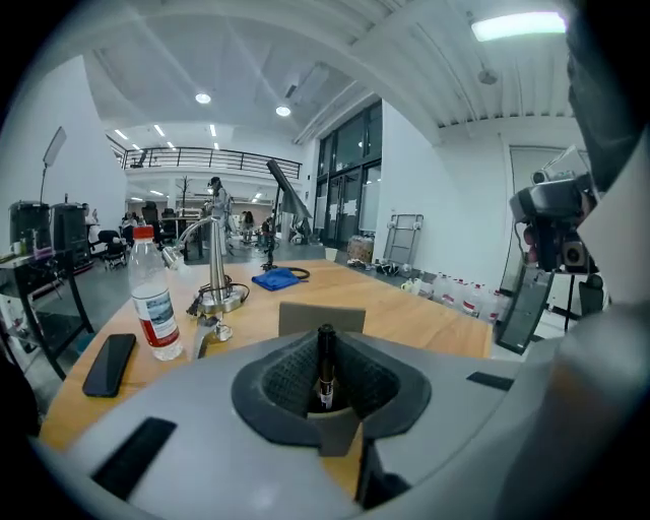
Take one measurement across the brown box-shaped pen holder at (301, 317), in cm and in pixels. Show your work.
True size ≈ 8.2 cm
Edges: (278, 319), (364, 319)
Size in pixels = 364 - 278 = 86 px
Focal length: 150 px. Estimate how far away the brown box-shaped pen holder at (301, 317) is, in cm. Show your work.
Distance = focal length · true size / size in pixels = 150 · 8.2 / 86 = 14.3 cm
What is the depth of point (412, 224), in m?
2.46
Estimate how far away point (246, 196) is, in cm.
500.0
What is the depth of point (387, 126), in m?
2.62
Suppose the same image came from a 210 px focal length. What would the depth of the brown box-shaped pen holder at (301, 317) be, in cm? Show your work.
Distance = focal length · true size / size in pixels = 210 · 8.2 / 86 = 20.0 cm
